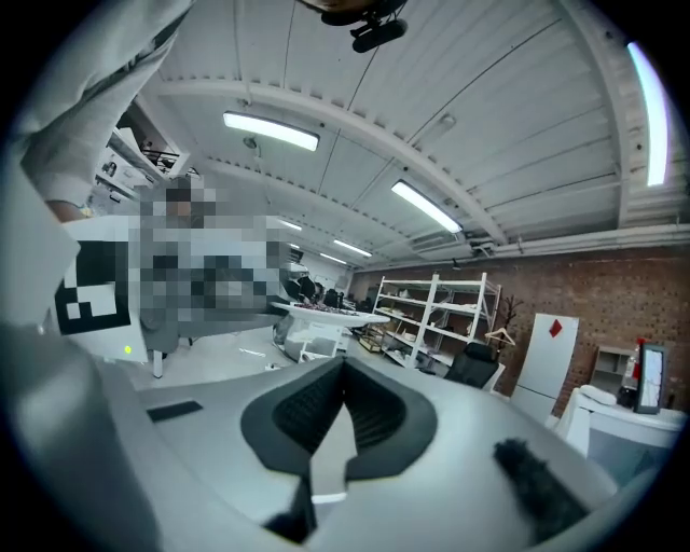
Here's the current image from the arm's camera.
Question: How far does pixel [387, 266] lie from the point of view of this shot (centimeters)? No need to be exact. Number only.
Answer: 542

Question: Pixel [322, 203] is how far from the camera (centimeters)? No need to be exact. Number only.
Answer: 322

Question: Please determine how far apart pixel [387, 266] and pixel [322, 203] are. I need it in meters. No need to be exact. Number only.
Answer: 3.14

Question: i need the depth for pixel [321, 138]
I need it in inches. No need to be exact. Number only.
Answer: 66

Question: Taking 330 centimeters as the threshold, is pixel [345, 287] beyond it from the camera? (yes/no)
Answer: yes

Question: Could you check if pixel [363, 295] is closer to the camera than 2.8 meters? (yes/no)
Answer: no

